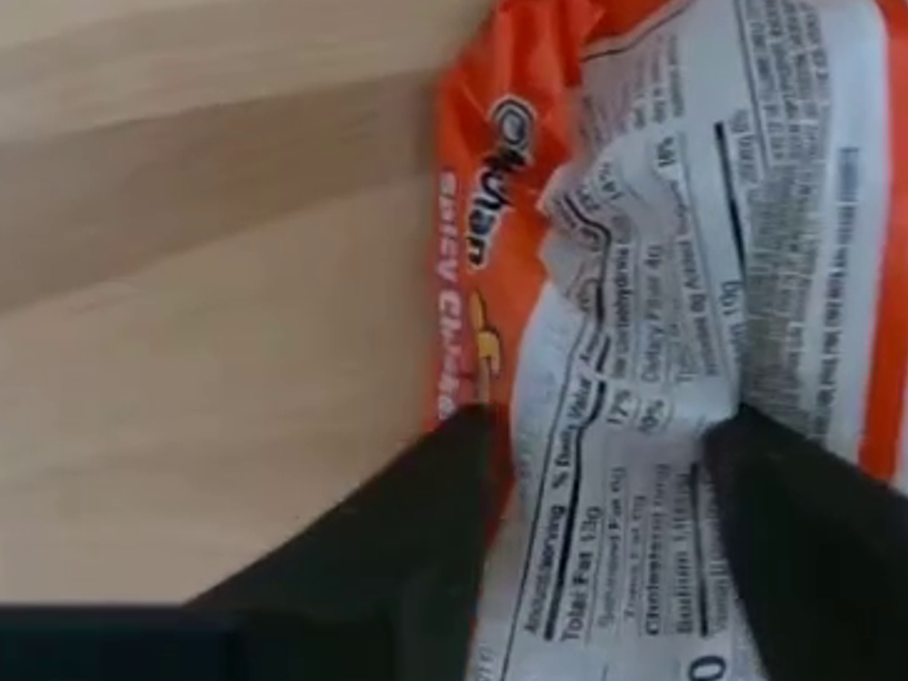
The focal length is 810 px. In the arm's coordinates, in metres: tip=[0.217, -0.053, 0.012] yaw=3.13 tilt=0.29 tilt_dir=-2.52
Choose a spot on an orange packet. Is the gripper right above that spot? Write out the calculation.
Orange packet: at (789, 268)
Spot straight below the gripper: (612, 431)
Error right in the image ≈ 0.016 m
Error up in the image ≈ 0.024 m
Image right, in the arm's axes = (cos(yaw), sin(yaw)) = (cos(3.13), sin(3.13)) = (-1.000, 0.012)
Image up, in the arm's axes = (-sin(yaw), cos(yaw)) = (-0.012, -1.000)
Move = error right × image right + error up × image up = 0.016 × (-1.000, 0.012) + 0.024 × (-0.012, -1.000) = (-0.016, -0.024) m
New position = tip + move = (0.217, -0.053) + (-0.016, -0.024) = (0.201, -0.077) m
Length of the move = √((-0.016)² + (-0.024)²) = 0.029 m
Lined up (within 0.02 m)? 0.029 ≥ 0.02, so no
